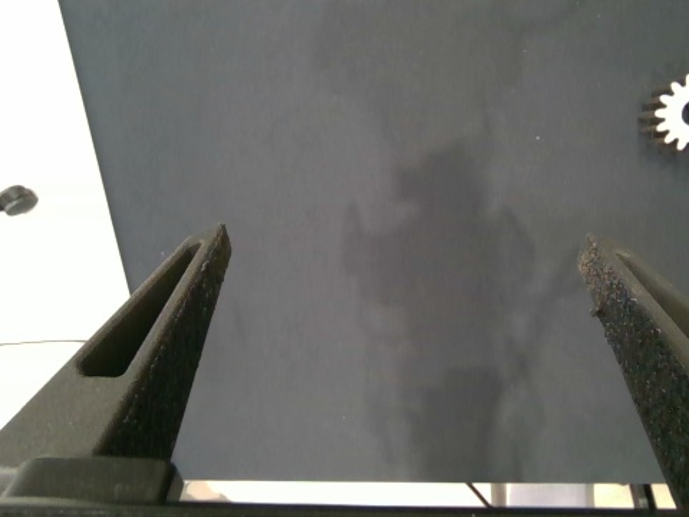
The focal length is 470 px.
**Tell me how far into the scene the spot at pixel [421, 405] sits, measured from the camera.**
14.0 in

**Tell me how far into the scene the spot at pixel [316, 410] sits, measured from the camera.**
14.8 in

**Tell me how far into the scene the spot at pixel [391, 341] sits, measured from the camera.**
13.7 in

